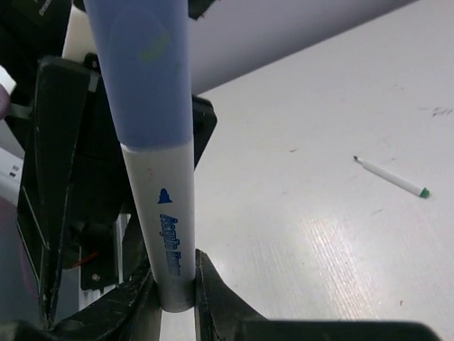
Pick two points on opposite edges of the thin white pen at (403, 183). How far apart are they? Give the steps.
Physical size ~ 10.8 cm
Edges: (356, 161), (429, 196)
Size in pixels = sqrt((429 - 356)**2 + (196 - 161)**2) = 81 px
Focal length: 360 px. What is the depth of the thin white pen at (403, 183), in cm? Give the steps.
Distance from the camera = focal length * physical size / size in pixels = 360 * 10.8 / 81 = 48.0 cm
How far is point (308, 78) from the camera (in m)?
0.645
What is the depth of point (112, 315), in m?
0.083
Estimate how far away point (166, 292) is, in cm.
12.1
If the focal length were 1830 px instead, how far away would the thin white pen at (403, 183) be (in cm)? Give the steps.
Distance from the camera = focal length * physical size / size in pixels = 1830 * 10.8 / 81 = 244.0 cm
